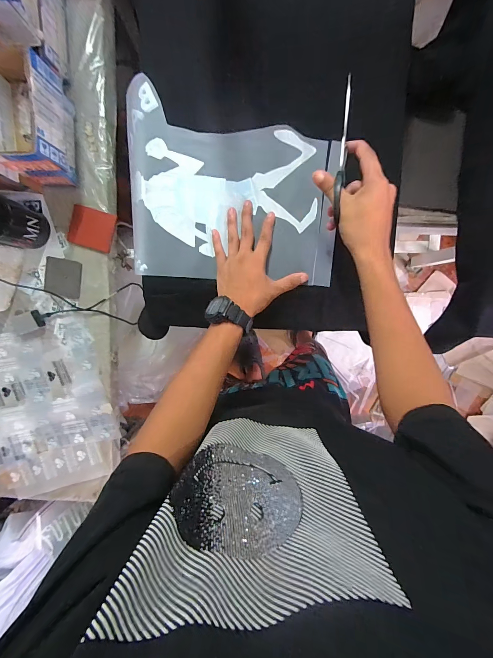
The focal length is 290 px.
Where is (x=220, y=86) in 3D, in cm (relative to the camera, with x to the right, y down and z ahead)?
(-4.0, -36.3, 43.8)

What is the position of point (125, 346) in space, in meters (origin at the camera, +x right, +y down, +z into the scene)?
(-0.335, 0.048, 0.812)

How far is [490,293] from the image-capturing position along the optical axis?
46.9cm

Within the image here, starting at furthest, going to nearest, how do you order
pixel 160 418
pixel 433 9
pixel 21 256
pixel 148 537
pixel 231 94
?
1. pixel 433 9
2. pixel 21 256
3. pixel 231 94
4. pixel 160 418
5. pixel 148 537

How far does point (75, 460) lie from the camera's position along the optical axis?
0.678m

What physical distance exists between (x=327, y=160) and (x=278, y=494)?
1.512 feet

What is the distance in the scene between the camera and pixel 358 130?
422 mm

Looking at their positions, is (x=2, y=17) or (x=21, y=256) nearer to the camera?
(x=2, y=17)

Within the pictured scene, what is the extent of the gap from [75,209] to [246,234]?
1.314 ft

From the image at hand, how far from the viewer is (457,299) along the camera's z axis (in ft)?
1.719

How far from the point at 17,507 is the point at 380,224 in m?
2.000

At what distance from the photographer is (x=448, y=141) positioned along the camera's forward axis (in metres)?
0.517

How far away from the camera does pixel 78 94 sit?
58.1cm

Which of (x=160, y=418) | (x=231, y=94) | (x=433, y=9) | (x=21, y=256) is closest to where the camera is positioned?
(x=160, y=418)

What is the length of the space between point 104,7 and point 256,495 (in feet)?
2.879

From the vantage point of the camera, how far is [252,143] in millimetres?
447

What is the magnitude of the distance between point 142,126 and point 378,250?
406 mm

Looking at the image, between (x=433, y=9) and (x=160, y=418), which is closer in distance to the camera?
(x=160, y=418)

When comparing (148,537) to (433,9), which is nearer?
(148,537)

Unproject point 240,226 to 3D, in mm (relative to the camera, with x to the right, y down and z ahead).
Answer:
(-9, -160, 459)

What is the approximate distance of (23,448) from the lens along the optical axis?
26.56 inches

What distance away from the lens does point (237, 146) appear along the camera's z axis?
17.67 inches

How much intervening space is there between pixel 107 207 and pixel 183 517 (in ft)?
1.937
